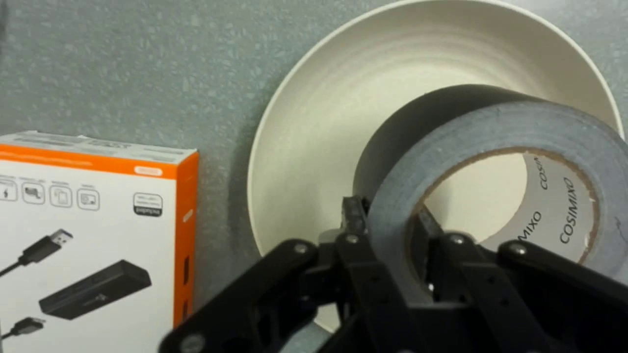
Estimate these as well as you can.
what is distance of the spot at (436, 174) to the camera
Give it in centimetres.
14.2 centimetres.
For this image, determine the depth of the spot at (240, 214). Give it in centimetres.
28.5 centimetres.
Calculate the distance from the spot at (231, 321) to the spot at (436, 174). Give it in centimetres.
9.4 centimetres.
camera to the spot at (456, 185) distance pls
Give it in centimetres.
27.5 centimetres.
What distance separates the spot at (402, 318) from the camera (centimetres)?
8.2 centimetres.
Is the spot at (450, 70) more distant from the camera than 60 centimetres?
No.
